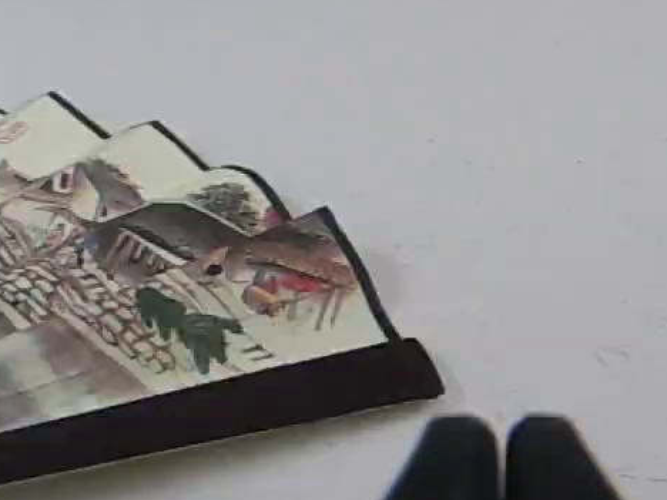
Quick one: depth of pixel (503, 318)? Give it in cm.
42.3 centimetres.

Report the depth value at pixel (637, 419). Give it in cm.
37.7 centimetres.

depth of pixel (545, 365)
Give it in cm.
40.2 centimetres.

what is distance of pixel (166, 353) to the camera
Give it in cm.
41.4 centimetres.

